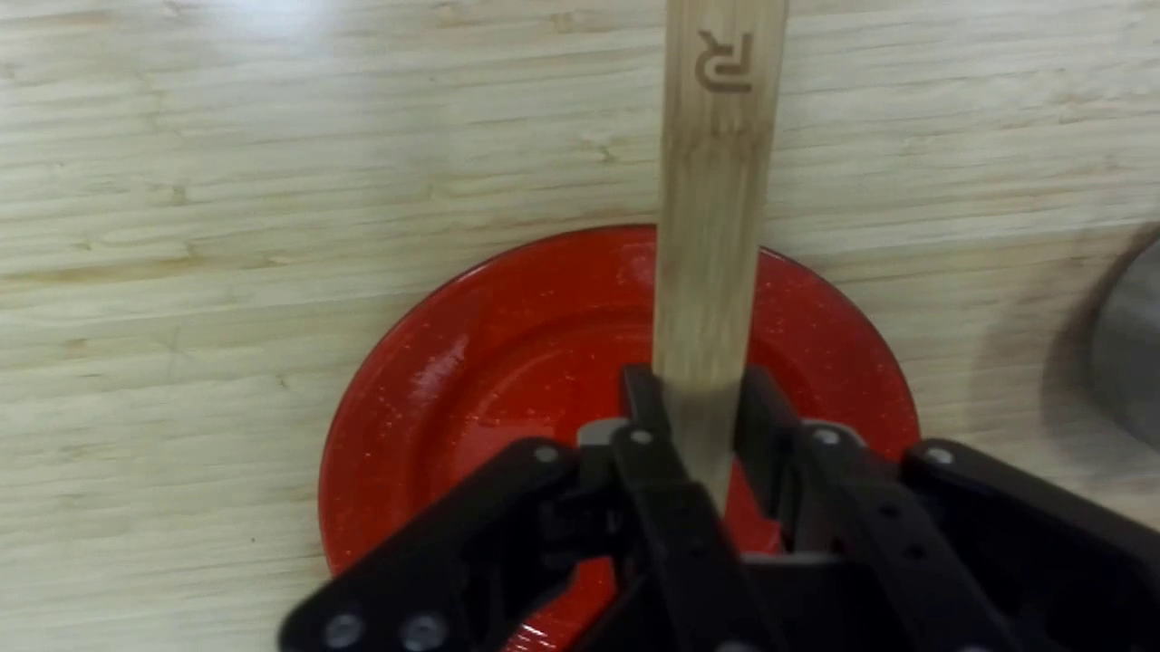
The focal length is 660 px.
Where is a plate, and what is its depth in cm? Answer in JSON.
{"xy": [489, 372], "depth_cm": 27.4}
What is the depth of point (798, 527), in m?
0.129
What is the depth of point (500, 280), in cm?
25.0
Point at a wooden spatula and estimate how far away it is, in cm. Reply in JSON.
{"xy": [727, 33], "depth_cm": 12.8}
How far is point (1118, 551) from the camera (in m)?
0.096
